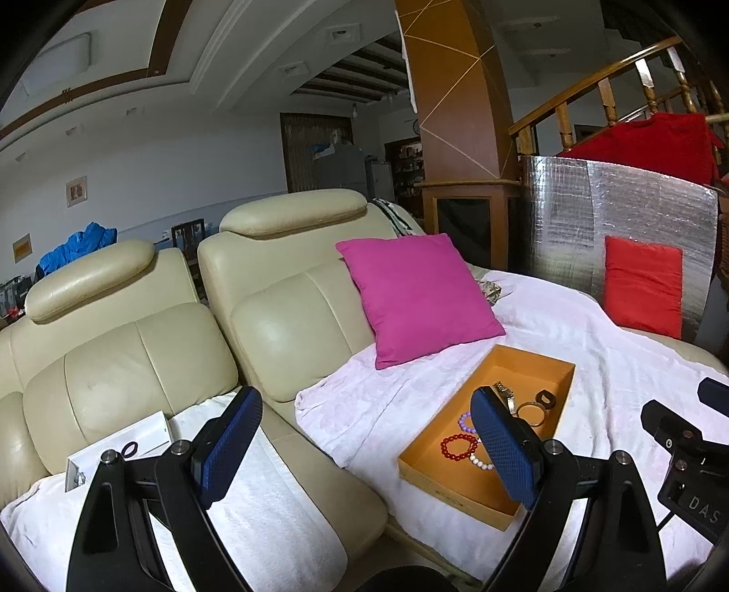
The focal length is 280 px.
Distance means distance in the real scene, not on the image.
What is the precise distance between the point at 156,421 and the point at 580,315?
1.189 metres

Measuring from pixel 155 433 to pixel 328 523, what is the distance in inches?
16.79

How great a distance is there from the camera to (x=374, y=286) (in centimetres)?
71.4

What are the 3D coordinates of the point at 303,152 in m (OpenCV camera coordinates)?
(-1.035, -2.741, 4.132)

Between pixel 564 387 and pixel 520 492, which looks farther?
pixel 564 387

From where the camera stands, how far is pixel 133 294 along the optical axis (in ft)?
2.004

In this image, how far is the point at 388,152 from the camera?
4.814m

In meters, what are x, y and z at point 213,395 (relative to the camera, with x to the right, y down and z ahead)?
(-0.397, 0.218, 0.636)

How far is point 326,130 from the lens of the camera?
425.7 cm

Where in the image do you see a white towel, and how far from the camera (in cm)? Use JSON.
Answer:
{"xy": [255, 510], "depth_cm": 33.3}

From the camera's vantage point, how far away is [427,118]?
104.2cm

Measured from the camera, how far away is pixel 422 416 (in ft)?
1.691

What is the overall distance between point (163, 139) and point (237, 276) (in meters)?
3.860

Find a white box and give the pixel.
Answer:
[121,448]

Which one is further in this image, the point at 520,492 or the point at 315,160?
the point at 315,160

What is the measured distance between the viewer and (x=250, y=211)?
0.740m

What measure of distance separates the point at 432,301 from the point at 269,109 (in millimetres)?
4626

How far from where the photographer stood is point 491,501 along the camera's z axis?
0.314 metres

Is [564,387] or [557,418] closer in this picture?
[557,418]
